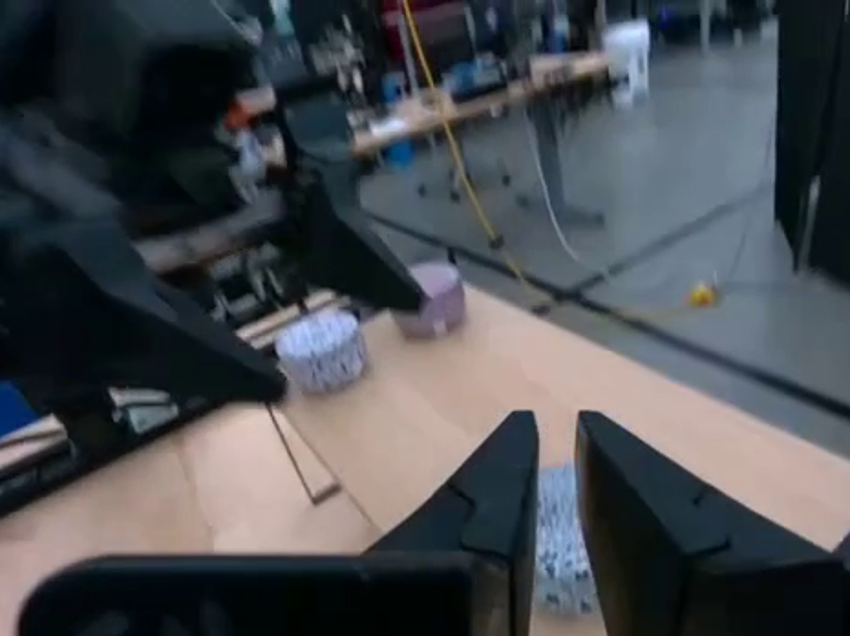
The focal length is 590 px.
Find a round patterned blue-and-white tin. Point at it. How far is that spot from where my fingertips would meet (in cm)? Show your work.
Where the fingertips would meet: pixel (552, 432), depth ≈ 10.9 cm
Round patterned blue-and-white tin: pixel (318, 344), depth ≈ 42.3 cm
Ahead = object depth - fingertip depth = 42.3 - 10.9 = 31.4 cm
Right of the fingertips ≈ -13.7 cm
Down from the fingertips ≈ -0.9 cm
Total distance = √(ahead² + right² + down²) = √(31.4² + (-13.7)² + (-0.9)²) = 34.3 cm
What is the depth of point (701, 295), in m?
2.32
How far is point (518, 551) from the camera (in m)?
0.07
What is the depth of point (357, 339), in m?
0.43
